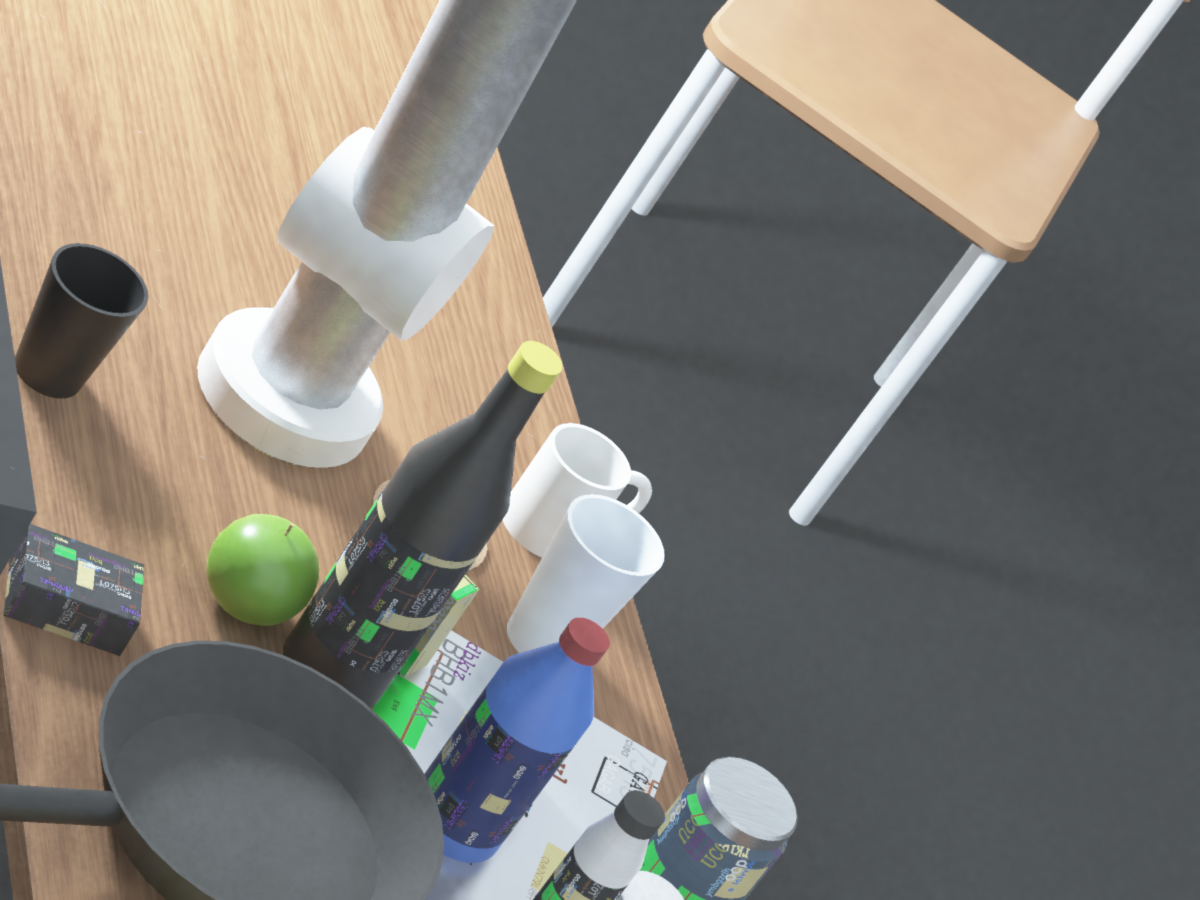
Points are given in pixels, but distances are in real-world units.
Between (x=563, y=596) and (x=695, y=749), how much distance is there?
4.221 ft

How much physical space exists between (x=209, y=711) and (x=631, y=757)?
342 mm

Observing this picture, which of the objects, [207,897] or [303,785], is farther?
[303,785]

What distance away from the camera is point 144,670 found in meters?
2.260

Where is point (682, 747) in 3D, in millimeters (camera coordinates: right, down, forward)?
(87, 314, 3743)

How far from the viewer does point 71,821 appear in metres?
2.131

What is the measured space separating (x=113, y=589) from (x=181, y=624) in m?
0.076

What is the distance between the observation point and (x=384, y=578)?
91.42 inches

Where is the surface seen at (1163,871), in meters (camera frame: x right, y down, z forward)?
(0.639, 0.478, 4.022)

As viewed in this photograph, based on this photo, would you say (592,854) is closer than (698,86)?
Yes

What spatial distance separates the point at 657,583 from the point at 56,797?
6.092 feet

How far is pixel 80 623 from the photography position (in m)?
2.297

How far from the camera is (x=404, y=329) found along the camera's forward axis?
8.147 feet

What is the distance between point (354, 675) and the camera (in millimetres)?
2370

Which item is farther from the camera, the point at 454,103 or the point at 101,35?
the point at 101,35

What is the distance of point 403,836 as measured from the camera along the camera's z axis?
90.36 inches

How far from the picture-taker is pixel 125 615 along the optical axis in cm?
229.8

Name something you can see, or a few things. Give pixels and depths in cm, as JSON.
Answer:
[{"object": "box", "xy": [74, 590], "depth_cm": 229.0}, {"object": "cup", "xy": [586, 571], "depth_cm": 246.9}]
